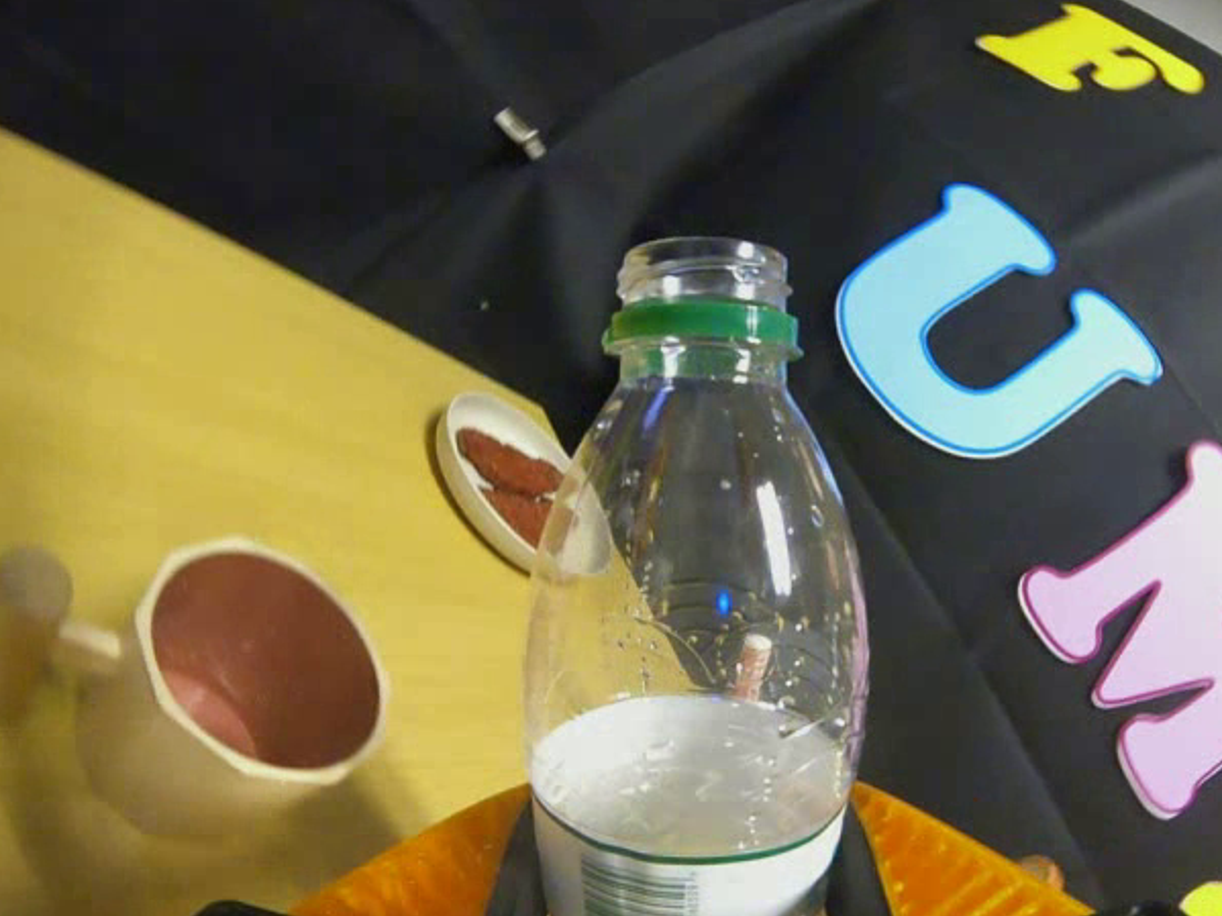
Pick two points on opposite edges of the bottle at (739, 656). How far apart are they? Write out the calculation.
Actual size ≈ 5.4 cm
Endpoints: (527, 656), (866, 656)
Apparent size = 866 − 527 = 339 px
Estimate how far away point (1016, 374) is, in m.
0.650
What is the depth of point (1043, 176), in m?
0.684
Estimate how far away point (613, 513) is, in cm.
9.9
